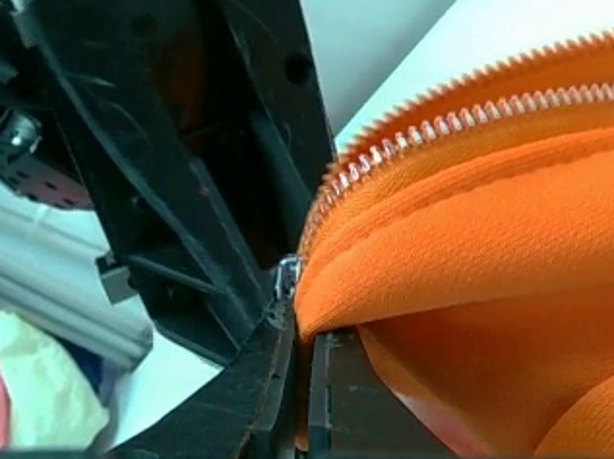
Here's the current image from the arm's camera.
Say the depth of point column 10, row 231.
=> 20.3 in
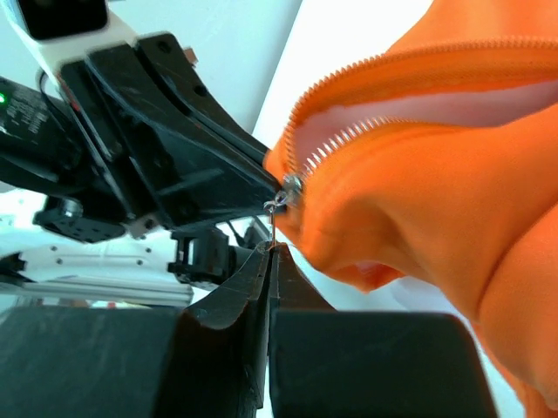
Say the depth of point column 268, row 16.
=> 27.2 in
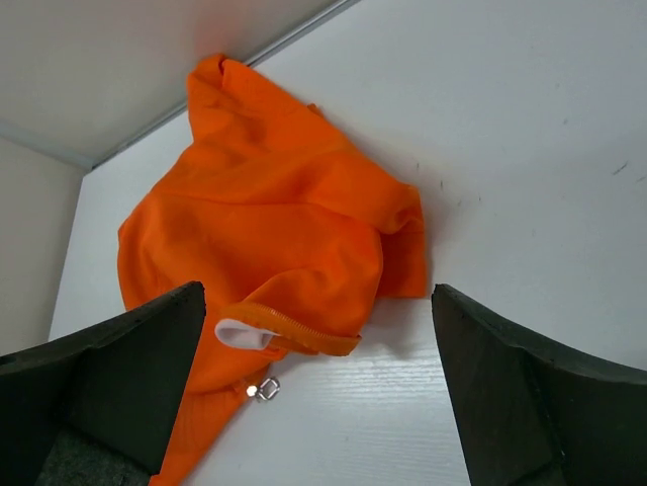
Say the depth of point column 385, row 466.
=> 13.7 in
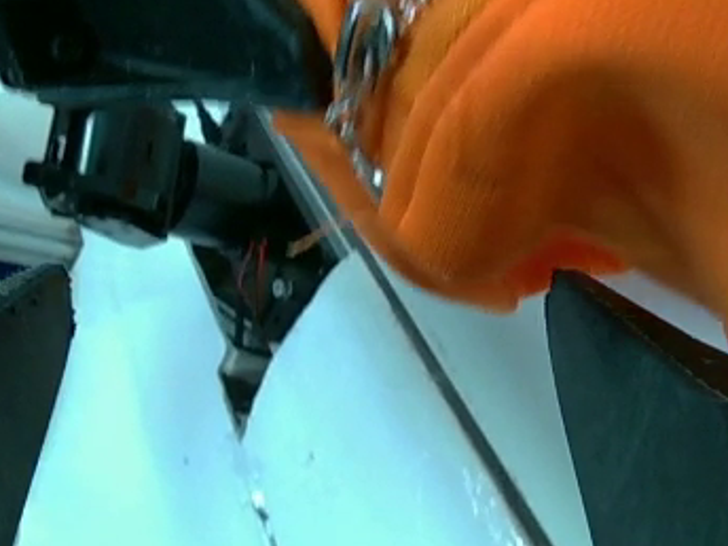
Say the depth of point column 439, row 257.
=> 4.5 in
